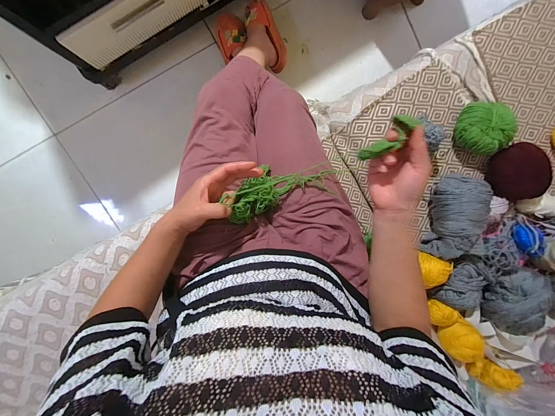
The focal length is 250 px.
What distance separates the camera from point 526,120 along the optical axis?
490 millimetres

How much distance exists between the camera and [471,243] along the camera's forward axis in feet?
1.507

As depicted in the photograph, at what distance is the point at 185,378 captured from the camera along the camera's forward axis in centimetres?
21.1

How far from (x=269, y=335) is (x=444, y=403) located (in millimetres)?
168

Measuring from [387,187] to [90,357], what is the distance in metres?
0.386

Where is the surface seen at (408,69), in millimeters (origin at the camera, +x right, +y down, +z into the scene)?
(257, -272, 490)

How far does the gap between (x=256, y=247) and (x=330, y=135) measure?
28.6 centimetres

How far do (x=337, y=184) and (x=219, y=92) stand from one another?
0.904 feet

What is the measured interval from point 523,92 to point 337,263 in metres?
0.490

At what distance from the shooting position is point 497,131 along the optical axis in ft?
1.460

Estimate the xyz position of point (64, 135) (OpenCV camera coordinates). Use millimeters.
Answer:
(-656, -223, 770)

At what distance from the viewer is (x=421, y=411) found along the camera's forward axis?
210 mm

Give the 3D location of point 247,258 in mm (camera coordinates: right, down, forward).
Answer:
(-46, 76, 376)

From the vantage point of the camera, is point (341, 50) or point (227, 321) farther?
point (341, 50)

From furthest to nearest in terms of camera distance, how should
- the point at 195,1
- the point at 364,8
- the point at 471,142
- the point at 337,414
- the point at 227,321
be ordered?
the point at 364,8 > the point at 195,1 > the point at 471,142 > the point at 227,321 > the point at 337,414

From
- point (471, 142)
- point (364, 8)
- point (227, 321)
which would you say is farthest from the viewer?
point (364, 8)

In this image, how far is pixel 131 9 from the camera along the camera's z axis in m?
0.580

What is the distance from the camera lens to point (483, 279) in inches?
19.14

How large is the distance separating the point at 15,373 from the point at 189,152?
1.731 ft

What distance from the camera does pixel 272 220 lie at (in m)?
0.439

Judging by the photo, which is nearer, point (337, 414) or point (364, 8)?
point (337, 414)

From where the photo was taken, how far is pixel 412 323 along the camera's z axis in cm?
34.8

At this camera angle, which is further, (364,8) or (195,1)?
(364,8)
